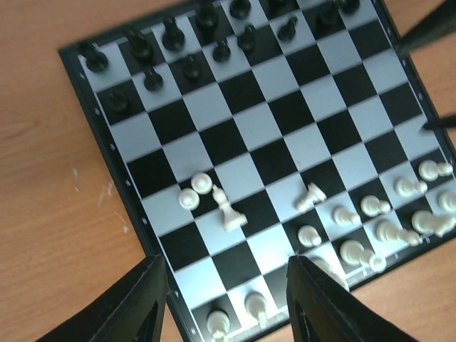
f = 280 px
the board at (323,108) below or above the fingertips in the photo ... Above.
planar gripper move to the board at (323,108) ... 0.083 m right and 0.021 m up.
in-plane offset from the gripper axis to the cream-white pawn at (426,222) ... 0.163 m right and 0.061 m down.
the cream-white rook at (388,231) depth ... 0.224 m.
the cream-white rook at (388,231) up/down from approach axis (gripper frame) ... 0.067 m down.
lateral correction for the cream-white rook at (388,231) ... Right.
